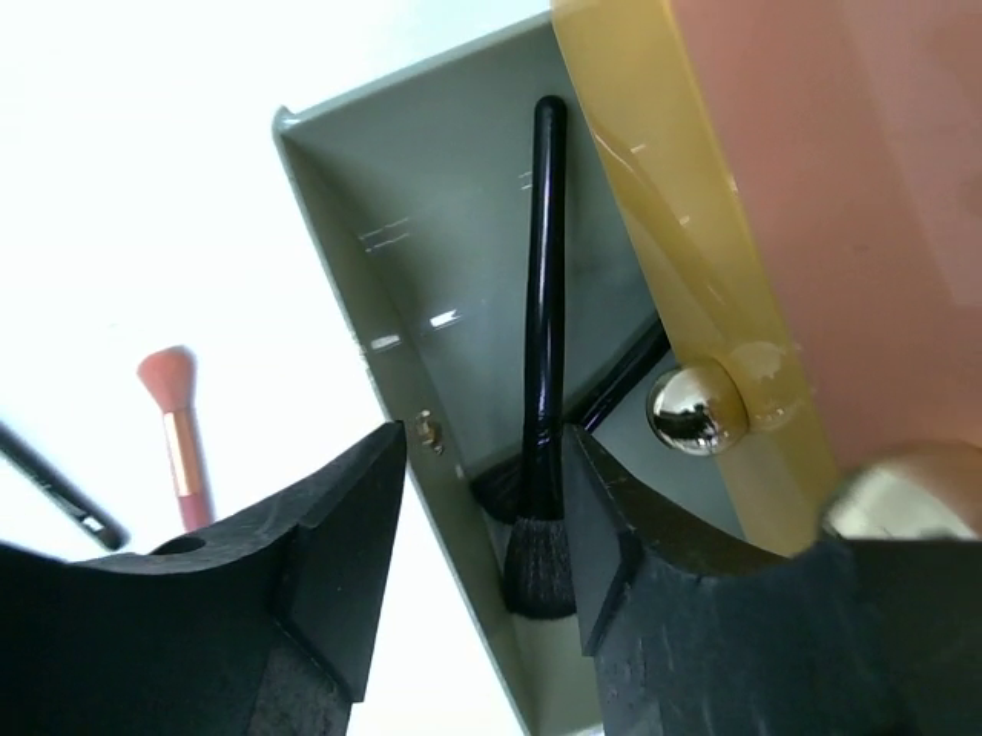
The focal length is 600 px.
Sweeping your eyes across the image from right to left, which do you reach first, the black brush at pixel (496,489) or the small gold knob at pixel (697,413)?
Answer:
the small gold knob
Does the small gold knob at pixel (697,413) fail to be nearer the camera than the black brush at pixel (496,489)?
Answer:
no
